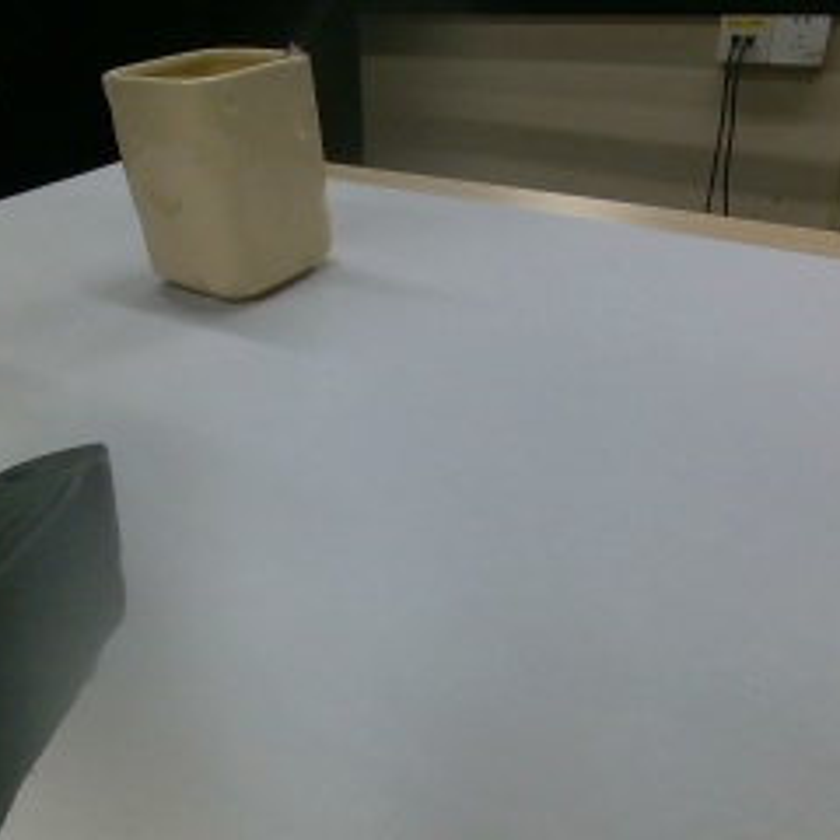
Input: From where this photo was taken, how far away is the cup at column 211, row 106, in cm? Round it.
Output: 34
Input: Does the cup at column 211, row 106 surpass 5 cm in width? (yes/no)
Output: yes
